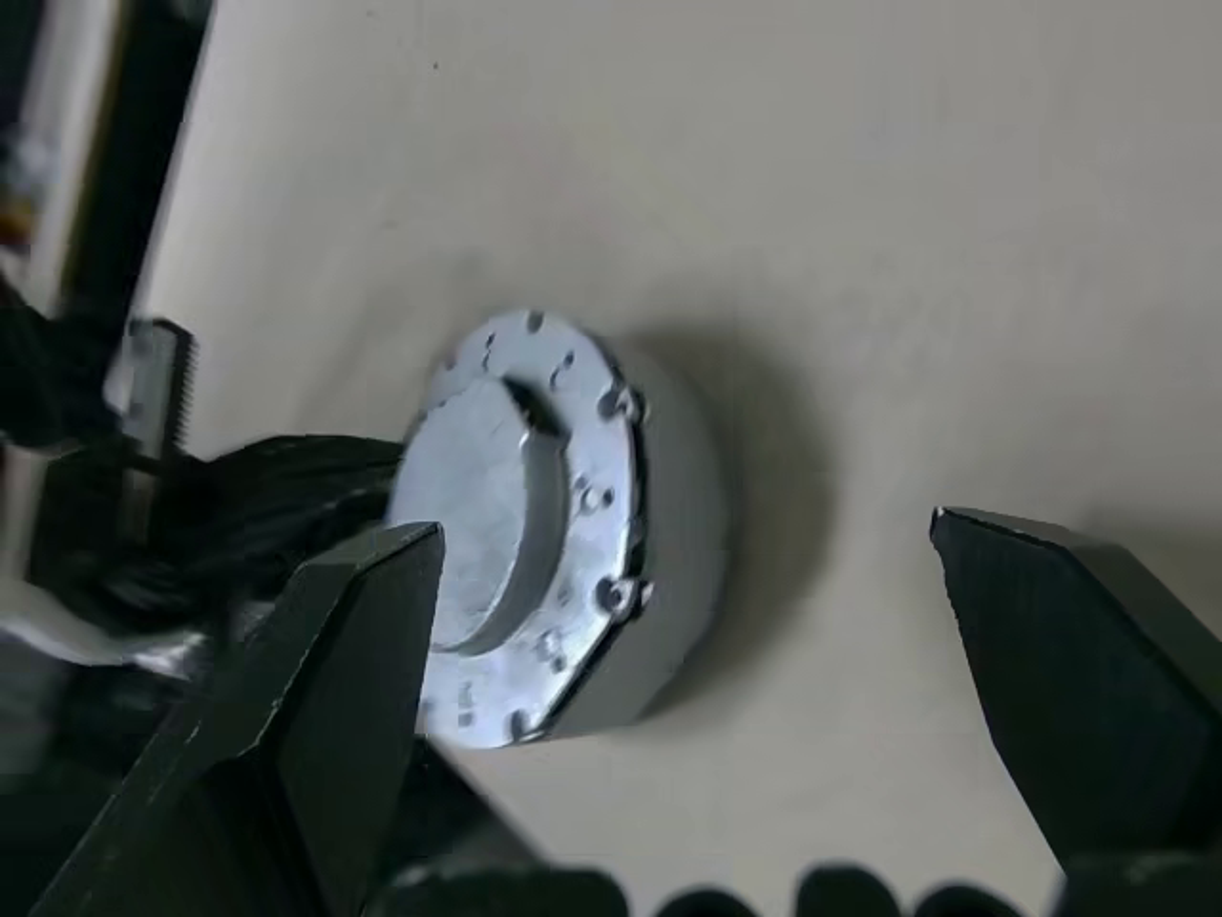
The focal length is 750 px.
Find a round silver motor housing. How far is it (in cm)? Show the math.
Location: (562, 457)
Edges: (528, 313), (591, 730)
Apparent span = sqrt((591 - 528)^2 + (730 - 313)^2) = 422 px
Real span: about 8.9 cm
Distance = focal length * real span / apparent span = 750 * 8.9 / 422 = 15.8 cm
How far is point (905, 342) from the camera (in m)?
0.14
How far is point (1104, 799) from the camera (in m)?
0.07
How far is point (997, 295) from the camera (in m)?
0.13
